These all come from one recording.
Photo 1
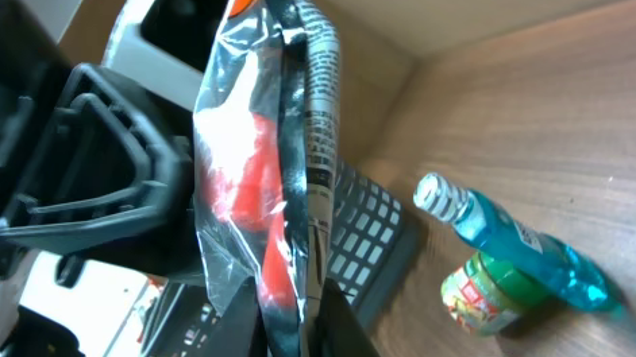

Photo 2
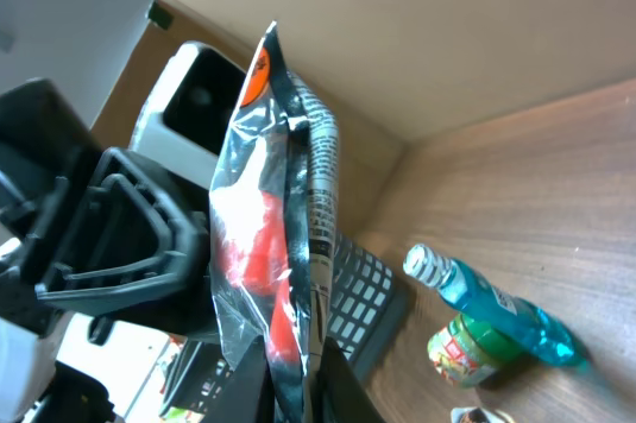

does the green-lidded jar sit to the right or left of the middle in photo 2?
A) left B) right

B) right

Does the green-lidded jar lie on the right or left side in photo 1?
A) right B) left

A) right

